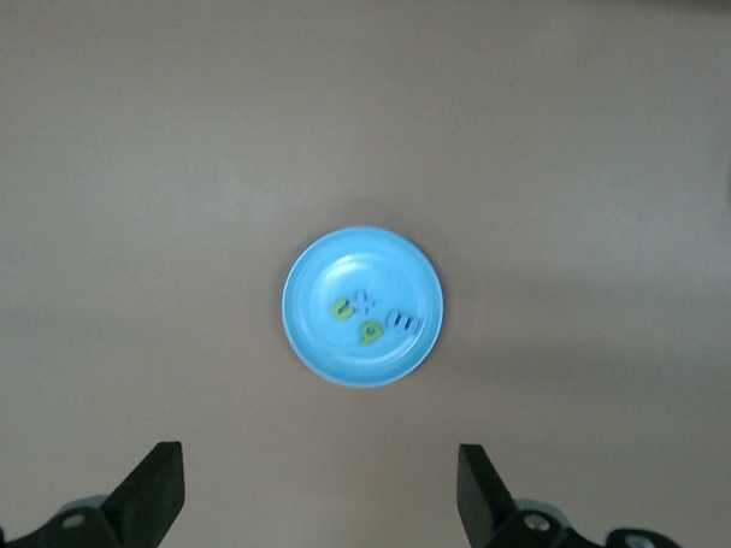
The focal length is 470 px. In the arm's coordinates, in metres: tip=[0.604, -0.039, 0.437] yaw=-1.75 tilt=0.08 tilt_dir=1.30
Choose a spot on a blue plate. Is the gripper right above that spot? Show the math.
Blue plate: at (363, 259)
Spot straight below the gripper: (367, 314)
Offset right in the picture ≈ -0.005 m
Offset up in the picture ≈ 0.071 m
Picture right, in the arm's axes = (cos(yaw), sin(yaw)) = (cos(-1.75), sin(-1.75)) = (-0.178, -0.984)
Picture up, in the arm's axes = (-sin(yaw), cos(yaw)) = (0.984, -0.178)
Move = offset right * picture right + offset up * picture up = -0.005 * (-0.178, -0.984) + 0.071 * (0.984, -0.178) = (0.071, -0.008) m
Goal = tip + move = (0.604, -0.039) + (0.071, -0.008) = (0.675, -0.047) m
Length of the move = sqrt(0.071^2 + (-0.008)^2) = 0.071 m
Lined up (within 0.02 m)? 0.071 >= 0.02, so no
